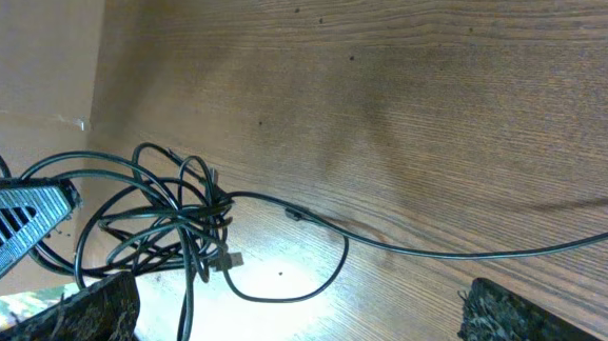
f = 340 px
Which of these two is further from the camera: the point at column 247, row 88, the point at column 171, row 318?
Answer: The point at column 171, row 318.
What is the distance between the camera and the point at column 594, row 299?
Answer: About 7.5 inches.
Find the depth of the point at column 321, row 286.
Answer: About 12.6 inches.
Along the camera's optical axis, how much farther is the point at column 385, row 318 than the point at column 591, row 147?
Answer: About 3.2 inches.
I want to know how far the point at column 586, row 98 is from the camera.
Answer: About 7.7 inches.
Could you work out the distance between the point at column 171, row 318 and the point at column 594, row 299?
Answer: About 19.7 inches.
